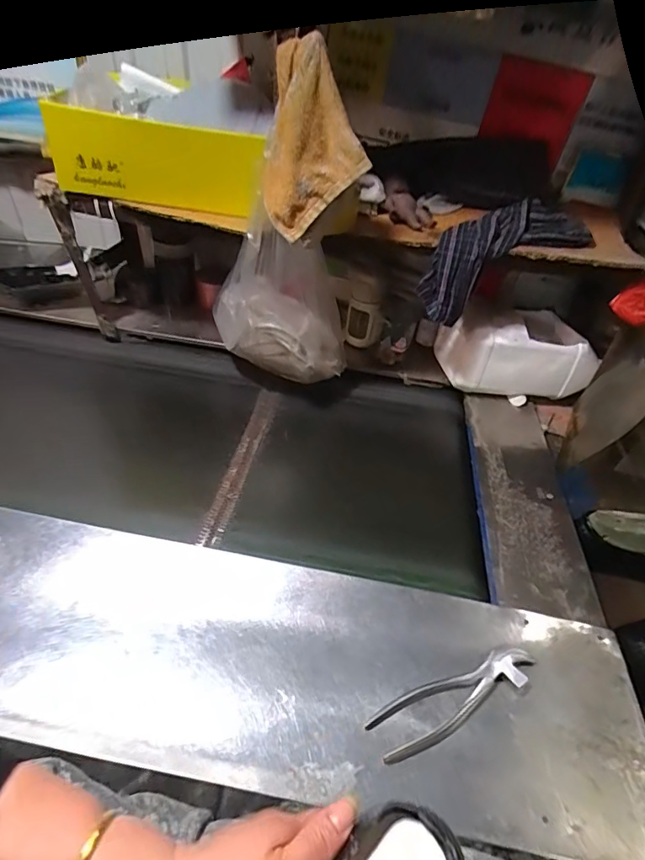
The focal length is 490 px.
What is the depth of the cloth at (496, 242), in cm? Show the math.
Edge pixels: (424, 317), (584, 224)
Physical size ~ 29.5 cm
Size in the image = sqrt((584 - 424)**2 + (317 - 224)**2) = 185 px
Depth = focal length * physical size / size in the image = 490 * 29.5 / 185 = 78.1 cm
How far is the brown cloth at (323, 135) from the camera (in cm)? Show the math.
Edge pixels: (277, 45), (341, 213)
Physical size ~ 22.8 cm
Size in the image = sqrt((341 - 277)**2 + (213 - 45)**2) = 180 px
Depth = focal length * physical size / size in the image = 490 * 22.8 / 180 = 62.1 cm
